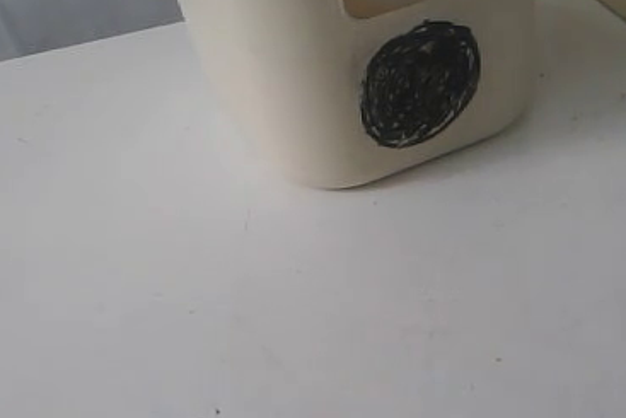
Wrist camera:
Range to the black scribbled circle at (420, 81) in cm? Round it.
Answer:
43cm
What's the black scribbled circle at (420, 81)'s width in cm? Round it.
Answer:
7cm
the depth at the circle bin at (352, 89) in cm? Round it.
Answer:
42cm
